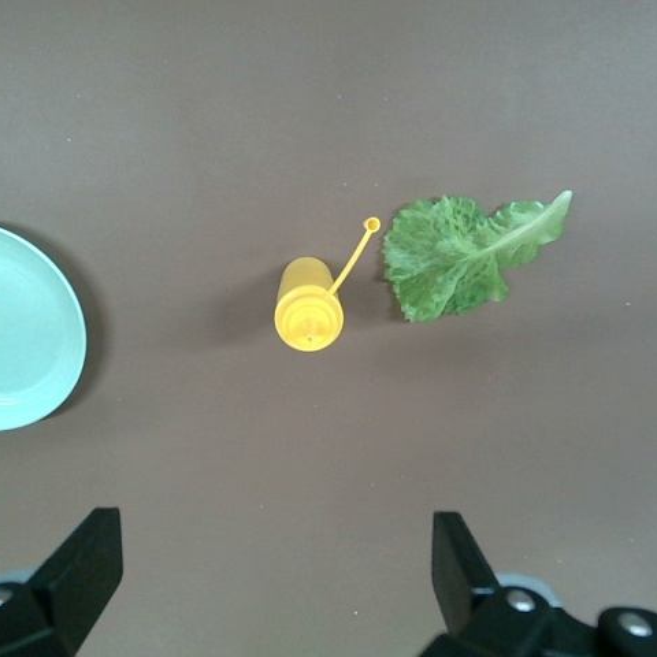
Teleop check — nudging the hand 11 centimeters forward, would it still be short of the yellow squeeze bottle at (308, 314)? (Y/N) Y
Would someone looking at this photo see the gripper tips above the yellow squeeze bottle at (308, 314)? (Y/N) N
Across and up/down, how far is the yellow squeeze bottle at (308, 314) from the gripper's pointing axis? 0.7 centimeters right; 4.8 centimeters up
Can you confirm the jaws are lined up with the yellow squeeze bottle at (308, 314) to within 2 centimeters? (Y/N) N
